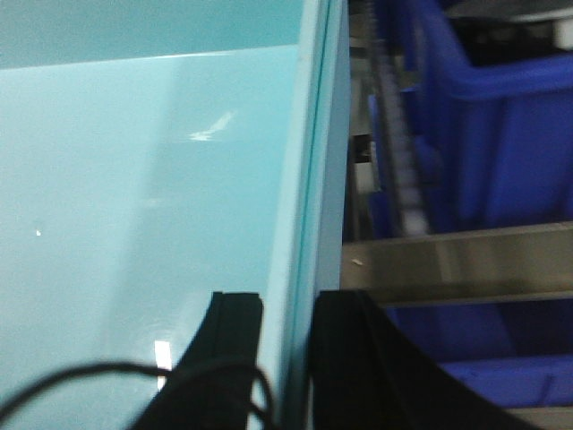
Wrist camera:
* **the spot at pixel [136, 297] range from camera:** 0.212m
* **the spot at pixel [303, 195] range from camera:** 0.127m
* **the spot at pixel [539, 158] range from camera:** 0.353m
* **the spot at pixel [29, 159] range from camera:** 0.240m
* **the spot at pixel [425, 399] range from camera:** 0.068m
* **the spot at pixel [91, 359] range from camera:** 0.212m
